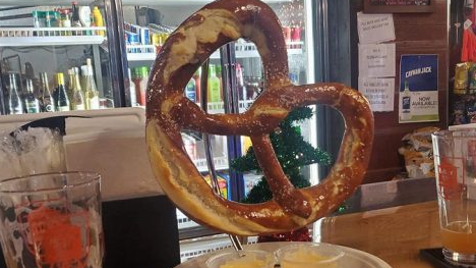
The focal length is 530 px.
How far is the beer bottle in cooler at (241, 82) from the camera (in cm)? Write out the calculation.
Endpoints: (239, 63), (243, 100)
True size ≈ 23.5 cm
Size in the image = √((243 - 239)² + (100 - 63)²) = 37 px
Depth = focal length · true size / size in the image = 530 · 23.5 / 37 = 336.6 cm
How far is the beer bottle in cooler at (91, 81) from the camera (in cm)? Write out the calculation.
Endpoints: (86, 59), (93, 109)
True size ≈ 28.9 cm
Size in the image = √((93 - 86)² + (109 - 59)²) = 50 px
Depth = focal length · true size / size in the image = 530 · 28.9 / 50 = 306.3 cm
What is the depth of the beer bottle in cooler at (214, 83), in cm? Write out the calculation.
Endpoints: (213, 65), (215, 102)
True size ≈ 23.4 cm
Size in the image = √((215 - 213)² + (102 - 65)²) = 37 px
Depth = focal length · true size / size in the image = 530 · 23.4 / 37 = 335.2 cm
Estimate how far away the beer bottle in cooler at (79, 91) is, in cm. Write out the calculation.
Endpoints: (74, 67), (79, 110)
True size ≈ 24.7 cm
Size in the image = √((79 - 74)² + (110 - 67)²) = 43 px
Depth = focal length · true size / size in the image = 530 · 24.7 / 43 = 304.4 cm
